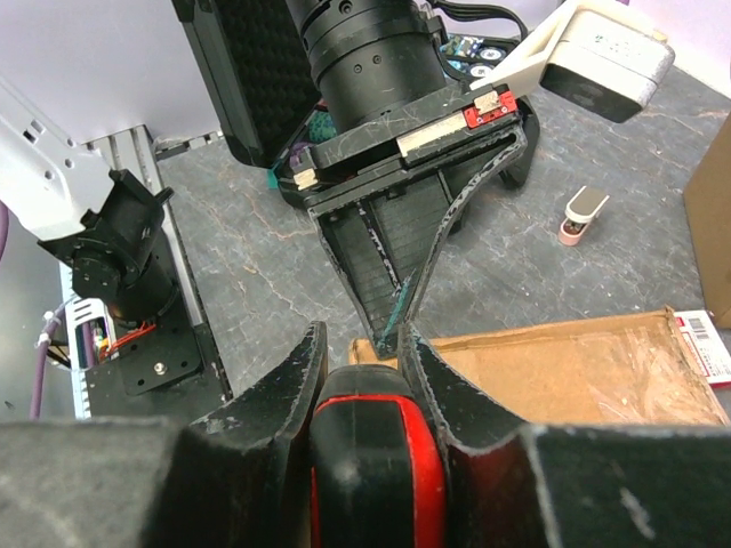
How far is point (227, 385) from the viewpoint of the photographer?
0.45 metres

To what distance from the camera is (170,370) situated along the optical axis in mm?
448

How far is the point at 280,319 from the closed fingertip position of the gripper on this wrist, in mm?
348

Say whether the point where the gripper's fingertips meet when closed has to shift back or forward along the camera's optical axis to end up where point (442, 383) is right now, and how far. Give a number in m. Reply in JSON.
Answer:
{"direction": "back", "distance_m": 0.054}

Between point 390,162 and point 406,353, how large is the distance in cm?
11.9

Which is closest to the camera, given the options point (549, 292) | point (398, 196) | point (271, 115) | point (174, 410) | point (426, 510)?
point (426, 510)

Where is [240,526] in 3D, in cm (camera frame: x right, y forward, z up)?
(-1.4, 5.7, -2.9)

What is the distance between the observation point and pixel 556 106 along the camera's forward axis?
0.65 metres

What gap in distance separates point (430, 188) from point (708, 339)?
1.134 feet

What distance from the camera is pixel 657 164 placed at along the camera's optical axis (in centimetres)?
56.9

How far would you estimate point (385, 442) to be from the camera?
7.0 centimetres

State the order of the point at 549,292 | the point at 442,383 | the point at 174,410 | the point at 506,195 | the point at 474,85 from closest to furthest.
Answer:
the point at 442,383 → the point at 474,85 → the point at 174,410 → the point at 549,292 → the point at 506,195

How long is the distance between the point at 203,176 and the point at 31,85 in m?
0.23

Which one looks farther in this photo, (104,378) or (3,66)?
(3,66)

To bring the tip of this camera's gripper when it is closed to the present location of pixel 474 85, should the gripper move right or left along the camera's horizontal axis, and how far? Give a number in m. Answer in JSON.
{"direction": "right", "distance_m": 0.043}

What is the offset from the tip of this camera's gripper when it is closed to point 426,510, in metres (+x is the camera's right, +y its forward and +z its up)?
(0.008, -0.081, -0.016)

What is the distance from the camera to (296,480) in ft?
0.26

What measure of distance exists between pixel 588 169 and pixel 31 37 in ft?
2.16

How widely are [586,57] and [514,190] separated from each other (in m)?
0.38

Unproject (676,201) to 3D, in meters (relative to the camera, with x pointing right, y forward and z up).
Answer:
(0.341, 0.534, 0.079)

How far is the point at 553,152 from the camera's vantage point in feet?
1.95

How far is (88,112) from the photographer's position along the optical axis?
0.65m

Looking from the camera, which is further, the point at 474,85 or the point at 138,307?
the point at 138,307

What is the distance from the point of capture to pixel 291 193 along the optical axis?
539 millimetres

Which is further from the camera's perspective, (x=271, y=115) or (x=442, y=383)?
(x=271, y=115)

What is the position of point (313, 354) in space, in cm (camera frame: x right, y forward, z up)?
(-1.2, 11.3, -1.8)

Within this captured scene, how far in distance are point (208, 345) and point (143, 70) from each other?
0.40 meters
